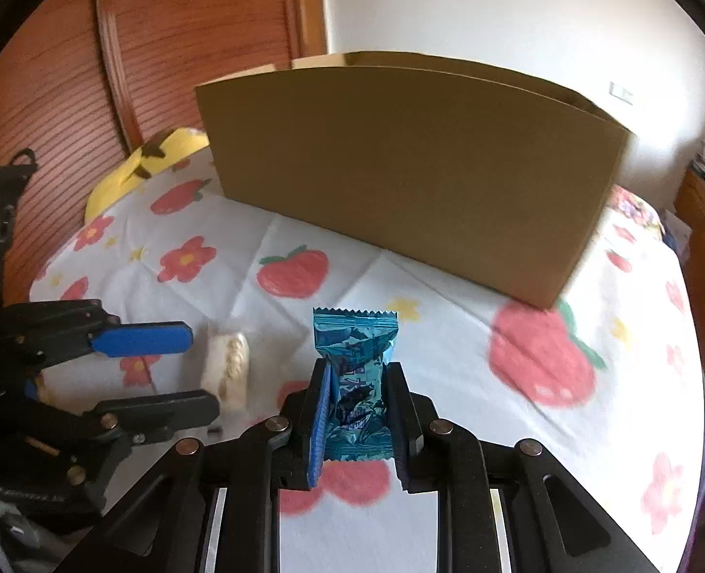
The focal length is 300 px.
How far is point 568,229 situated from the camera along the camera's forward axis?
11.8 centimetres

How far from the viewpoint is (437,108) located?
0.116 metres

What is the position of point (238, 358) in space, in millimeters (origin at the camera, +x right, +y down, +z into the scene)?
(-54, 34, 132)

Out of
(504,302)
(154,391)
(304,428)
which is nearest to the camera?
(304,428)

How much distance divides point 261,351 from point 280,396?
0.030m

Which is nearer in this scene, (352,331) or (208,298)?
(352,331)

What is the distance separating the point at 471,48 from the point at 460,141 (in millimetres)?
1824

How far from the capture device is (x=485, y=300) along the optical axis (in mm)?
170

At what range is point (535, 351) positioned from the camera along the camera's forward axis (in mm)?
142

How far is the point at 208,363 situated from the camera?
0.132m

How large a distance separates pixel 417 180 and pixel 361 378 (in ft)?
0.351

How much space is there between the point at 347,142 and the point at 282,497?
0.183 metres

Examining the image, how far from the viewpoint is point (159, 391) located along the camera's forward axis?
0.442ft

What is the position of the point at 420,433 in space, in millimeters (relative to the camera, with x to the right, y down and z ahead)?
(18, 38, 69)

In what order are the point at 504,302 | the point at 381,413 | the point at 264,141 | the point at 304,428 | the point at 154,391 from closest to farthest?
the point at 304,428 < the point at 381,413 < the point at 154,391 < the point at 504,302 < the point at 264,141

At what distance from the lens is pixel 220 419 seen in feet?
0.411

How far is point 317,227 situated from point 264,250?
4.5cm

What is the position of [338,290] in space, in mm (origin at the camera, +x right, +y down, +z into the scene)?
(-9, 3, 182)

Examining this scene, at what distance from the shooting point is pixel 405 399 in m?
0.084

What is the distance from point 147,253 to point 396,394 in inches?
9.89

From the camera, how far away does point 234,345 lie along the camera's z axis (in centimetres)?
13.7

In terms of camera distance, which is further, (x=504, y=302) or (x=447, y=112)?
(x=504, y=302)

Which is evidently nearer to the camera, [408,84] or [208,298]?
[408,84]
